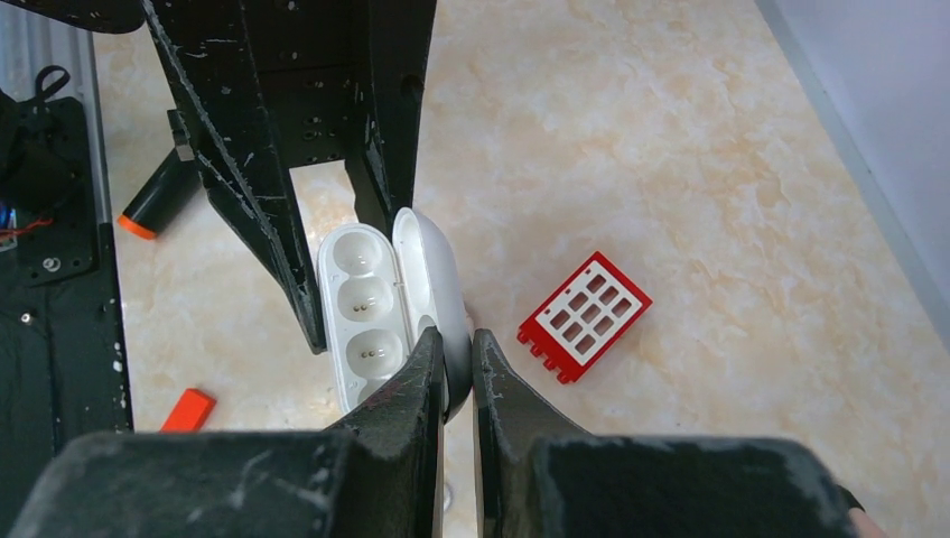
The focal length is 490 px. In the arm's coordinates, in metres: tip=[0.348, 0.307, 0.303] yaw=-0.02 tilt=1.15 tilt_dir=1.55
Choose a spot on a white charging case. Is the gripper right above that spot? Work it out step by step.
White charging case: pixel (390, 288)
Going straight down, the gripper lands at: (470, 387)
Offset right in the image ≈ -0.022 m
Offset up in the image ≈ 0.016 m
Image right, in the arm's axes = (cos(yaw), sin(yaw)) = (cos(-0.02), sin(-0.02)) = (1.000, -0.020)
Image up, in the arm's axes = (-sin(yaw), cos(yaw)) = (0.020, 1.000)
Move = offset right * image right + offset up * image up = -0.022 * (1.000, -0.020) + 0.016 * (0.020, 1.000) = (-0.022, 0.016) m
New position = tip + move = (0.348, 0.307) + (-0.022, 0.016) = (0.326, 0.323) m
Distance to move = sqrt((-0.022)^2 + 0.016^2) = 0.027 m
Lined up (within 0.02 m)? 0.027 >= 0.02, so no
